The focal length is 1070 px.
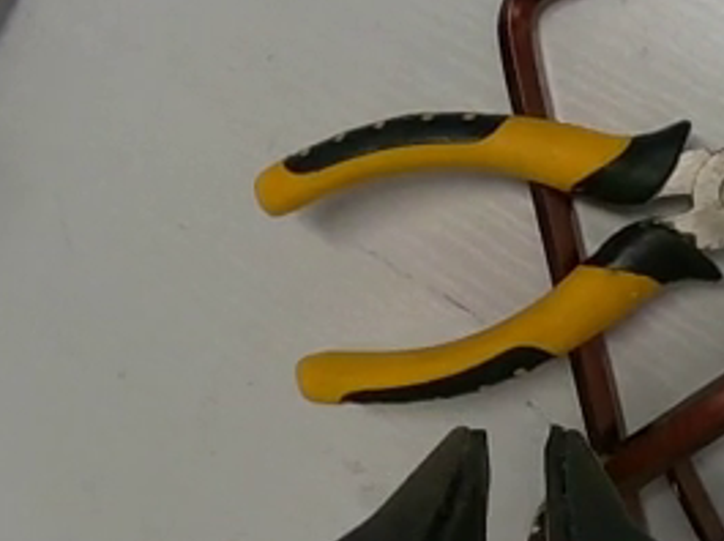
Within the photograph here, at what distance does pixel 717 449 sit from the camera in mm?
235

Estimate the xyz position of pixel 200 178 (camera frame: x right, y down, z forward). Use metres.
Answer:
(-0.040, -0.023, 0.285)

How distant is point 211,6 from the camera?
10.95 inches

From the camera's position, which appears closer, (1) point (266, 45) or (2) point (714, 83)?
(2) point (714, 83)

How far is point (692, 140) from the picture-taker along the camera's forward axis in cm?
23.0

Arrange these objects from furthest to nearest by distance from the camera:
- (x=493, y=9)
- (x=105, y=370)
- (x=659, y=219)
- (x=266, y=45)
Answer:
(x=105, y=370) → (x=266, y=45) → (x=493, y=9) → (x=659, y=219)

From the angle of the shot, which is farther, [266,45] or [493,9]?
[266,45]

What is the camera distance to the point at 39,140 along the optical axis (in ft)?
1.002

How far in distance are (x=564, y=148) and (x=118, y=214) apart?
129mm

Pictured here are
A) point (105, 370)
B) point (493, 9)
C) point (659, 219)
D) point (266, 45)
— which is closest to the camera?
point (659, 219)

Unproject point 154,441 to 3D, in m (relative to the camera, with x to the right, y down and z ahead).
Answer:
(-0.055, 0.047, 0.302)

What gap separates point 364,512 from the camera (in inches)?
10.91

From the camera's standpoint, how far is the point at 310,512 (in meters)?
0.284

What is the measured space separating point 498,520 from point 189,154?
121 millimetres

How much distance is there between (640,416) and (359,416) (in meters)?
0.073

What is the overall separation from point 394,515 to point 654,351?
5.60 inches

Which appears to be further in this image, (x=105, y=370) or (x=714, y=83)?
(x=105, y=370)

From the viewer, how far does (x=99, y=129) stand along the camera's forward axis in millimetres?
297

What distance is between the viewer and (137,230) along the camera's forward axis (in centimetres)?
29.6

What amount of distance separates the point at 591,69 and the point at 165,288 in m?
0.126

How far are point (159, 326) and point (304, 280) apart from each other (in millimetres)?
45

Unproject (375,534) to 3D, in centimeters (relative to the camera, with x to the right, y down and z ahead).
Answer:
(0.1, 2.6, 10.6)

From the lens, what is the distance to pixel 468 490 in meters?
0.127
